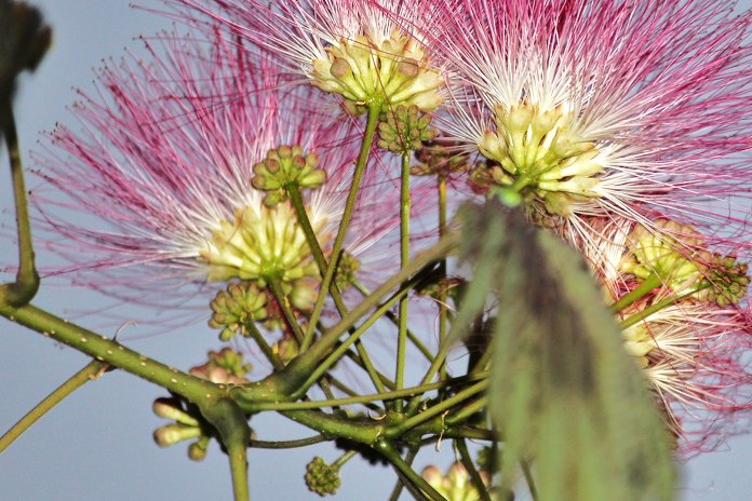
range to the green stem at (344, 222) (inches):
9.4
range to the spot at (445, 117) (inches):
10.3
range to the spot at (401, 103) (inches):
10.0
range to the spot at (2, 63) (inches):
8.2
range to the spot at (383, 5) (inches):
10.2
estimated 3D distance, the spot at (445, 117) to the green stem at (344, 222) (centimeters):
2.9
